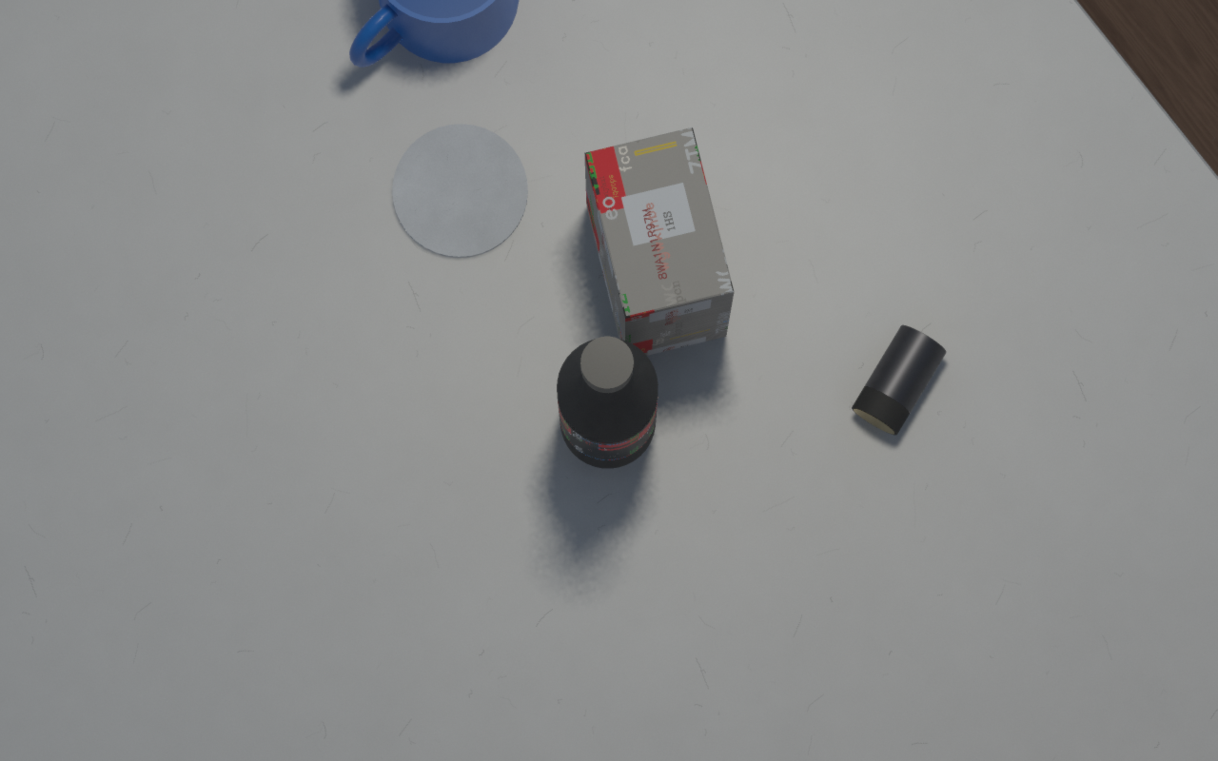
<question>Report the point-to-point distance between the coaster at pixel column 460, row 190 and the mug at pixel column 435, row 29. Report lengths in metres. Roughly is fine. Tell me briefly.</question>
<answer>About 0.1 m apart.</answer>
<question>From this vantage point, how far off is the battery at pixel column 898, row 380? Report lengths in metres. Roughly is fine. Tell me briefly.</question>
<answer>It's 2.3 m away.</answer>
<question>From the camera, how far is the mug at pixel column 435, row 29? Report lengths in metres. Roughly is fine. Tell me briefly.</question>
<answer>2.3 m.</answer>
<question>Compute the depth of the bottle at pixel column 607, row 402 in camera coordinates. Report lengths in metres. Roughly is fine. Tell me briefly.</question>
<answer>Around 2.2 m.</answer>
